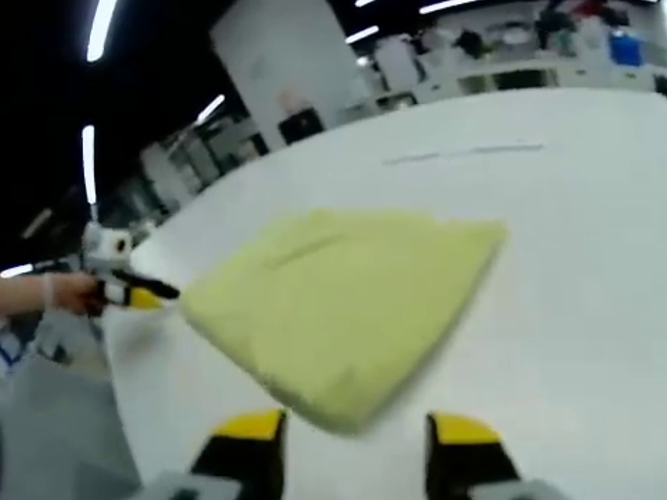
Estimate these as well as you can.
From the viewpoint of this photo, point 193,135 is 522.1 centimetres away.
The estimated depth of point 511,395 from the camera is 11.6 centimetres.
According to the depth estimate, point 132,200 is 479.6 centimetres from the camera.
